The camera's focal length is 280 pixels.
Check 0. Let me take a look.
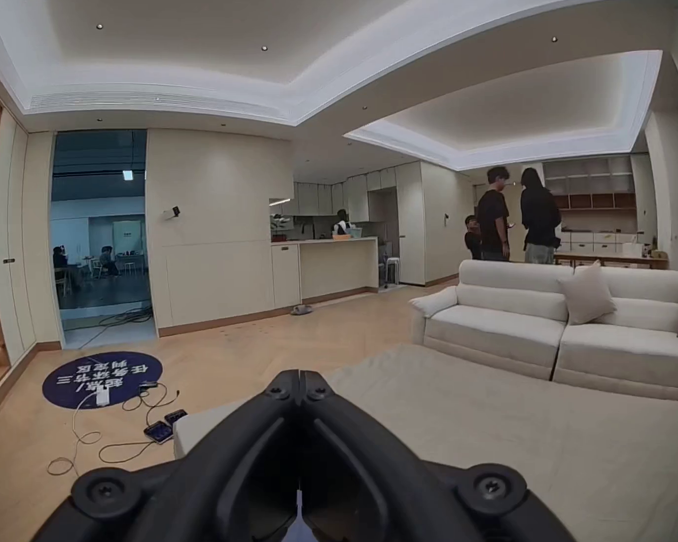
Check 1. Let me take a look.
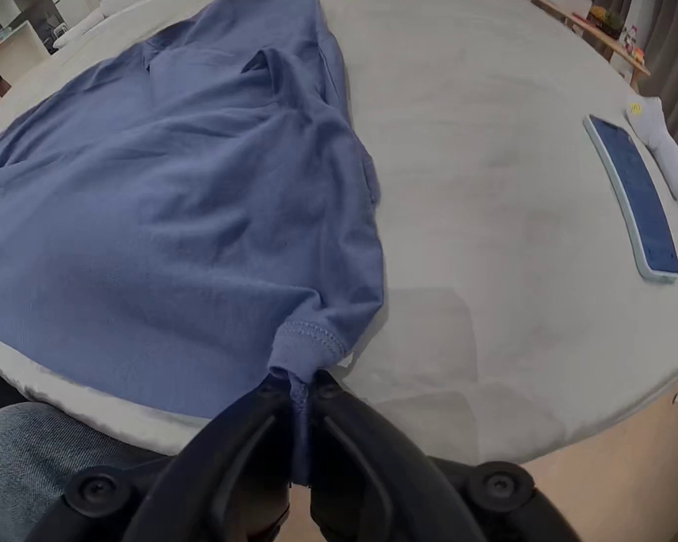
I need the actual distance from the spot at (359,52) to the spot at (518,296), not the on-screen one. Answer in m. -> ~0.2m
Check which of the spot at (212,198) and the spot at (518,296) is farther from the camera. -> the spot at (212,198)
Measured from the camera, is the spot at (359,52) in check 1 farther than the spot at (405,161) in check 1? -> yes
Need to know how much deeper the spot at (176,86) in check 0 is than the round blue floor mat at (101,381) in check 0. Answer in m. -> ~0.5m
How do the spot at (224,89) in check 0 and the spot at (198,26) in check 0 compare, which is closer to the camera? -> the spot at (198,26) in check 0
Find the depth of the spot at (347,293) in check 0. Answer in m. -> ~4.7m
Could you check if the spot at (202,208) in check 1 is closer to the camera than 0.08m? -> no
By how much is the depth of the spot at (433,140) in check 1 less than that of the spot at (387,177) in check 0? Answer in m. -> 5.5m
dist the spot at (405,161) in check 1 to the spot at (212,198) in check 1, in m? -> ~0.1m
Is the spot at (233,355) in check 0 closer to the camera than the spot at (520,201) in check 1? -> no
